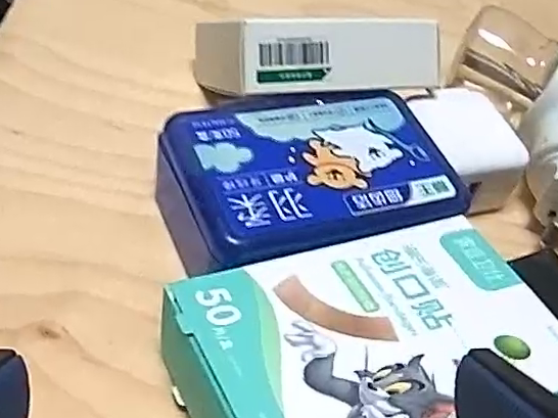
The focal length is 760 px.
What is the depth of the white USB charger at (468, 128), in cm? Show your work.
Actual size ≈ 4.7 cm
Endpoints: (444, 89), (510, 196)
Apparent size = √((510 − 444)² + (196 − 89)²) = 126 px
Distance from the camera = focal length × actual size ÷ apparent size = 760 × 4.7 ÷ 126 = 28.3 cm
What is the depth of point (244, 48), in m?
0.244
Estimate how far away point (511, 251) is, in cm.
26.8
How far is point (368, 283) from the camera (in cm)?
20.1
